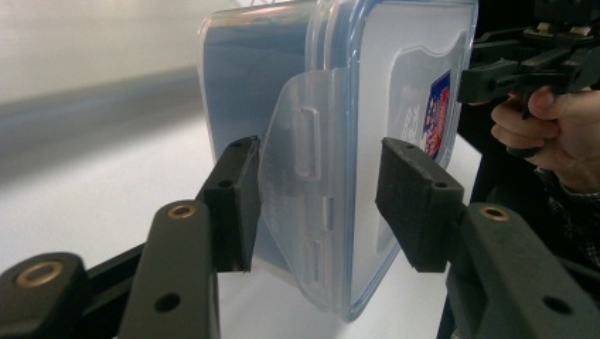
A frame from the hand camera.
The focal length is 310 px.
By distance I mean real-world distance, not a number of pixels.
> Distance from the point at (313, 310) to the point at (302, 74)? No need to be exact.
It comes to 162 mm.
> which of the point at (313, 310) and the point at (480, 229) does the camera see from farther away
It would be the point at (313, 310).
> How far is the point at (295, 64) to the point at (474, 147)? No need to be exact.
They're about 517 mm apart.
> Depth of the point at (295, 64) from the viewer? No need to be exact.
The camera is 105 mm from the point at (295, 64).
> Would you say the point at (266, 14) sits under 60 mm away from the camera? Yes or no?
no
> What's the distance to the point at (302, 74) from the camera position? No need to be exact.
The depth is 104 mm.
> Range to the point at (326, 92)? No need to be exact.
Around 100 mm.
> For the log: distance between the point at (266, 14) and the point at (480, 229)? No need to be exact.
approx 101 mm
